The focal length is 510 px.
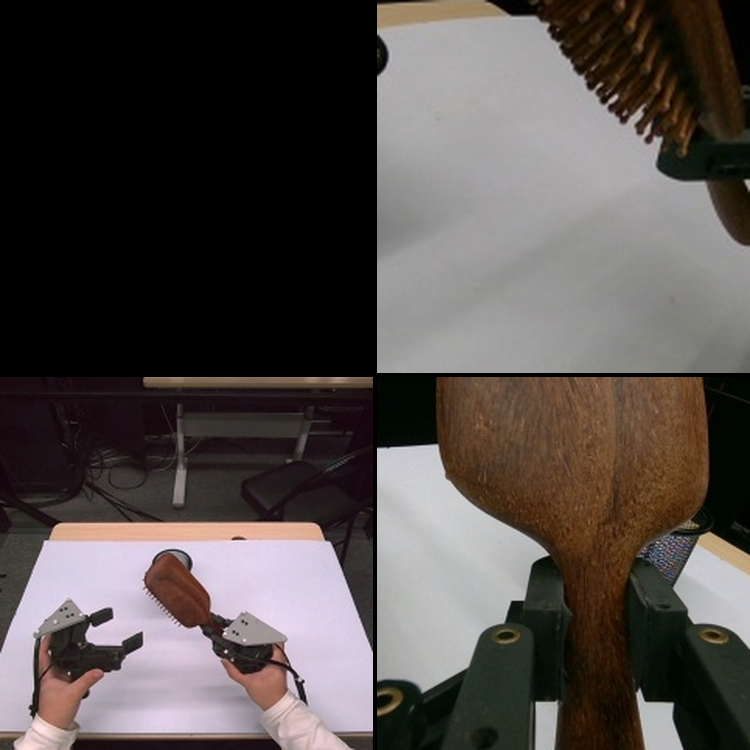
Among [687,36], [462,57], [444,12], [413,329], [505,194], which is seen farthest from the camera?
[444,12]

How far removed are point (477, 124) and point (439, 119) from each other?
0.03m

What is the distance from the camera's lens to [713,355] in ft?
1.08

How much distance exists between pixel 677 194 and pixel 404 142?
0.784 ft

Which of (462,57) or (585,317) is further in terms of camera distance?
(462,57)

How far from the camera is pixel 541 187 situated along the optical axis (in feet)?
1.31

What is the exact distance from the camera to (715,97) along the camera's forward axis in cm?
15.5

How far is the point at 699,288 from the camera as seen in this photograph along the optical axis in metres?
0.37

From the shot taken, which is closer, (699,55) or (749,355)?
(699,55)

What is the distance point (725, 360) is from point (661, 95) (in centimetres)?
23.5

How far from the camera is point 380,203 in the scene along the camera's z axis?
322mm

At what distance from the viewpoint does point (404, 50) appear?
48.6cm

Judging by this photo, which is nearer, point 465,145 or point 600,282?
point 600,282

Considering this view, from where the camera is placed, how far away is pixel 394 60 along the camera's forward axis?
467 millimetres

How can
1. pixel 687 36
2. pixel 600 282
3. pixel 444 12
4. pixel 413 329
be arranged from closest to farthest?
1. pixel 687 36
2. pixel 413 329
3. pixel 600 282
4. pixel 444 12

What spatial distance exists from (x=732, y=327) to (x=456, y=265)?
7.47 inches

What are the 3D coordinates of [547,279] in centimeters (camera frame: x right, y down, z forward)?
(-1.1, 5.9, 32.7)

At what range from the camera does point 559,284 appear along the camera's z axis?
0.33 m

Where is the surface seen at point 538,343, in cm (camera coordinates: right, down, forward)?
(-1.4, 8.7, 28.6)

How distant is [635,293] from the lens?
0.35m

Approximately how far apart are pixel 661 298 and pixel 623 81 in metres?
0.23

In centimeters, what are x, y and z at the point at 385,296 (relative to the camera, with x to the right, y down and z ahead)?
(-9.8, 6.0, 27.2)

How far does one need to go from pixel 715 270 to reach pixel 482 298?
0.626 ft
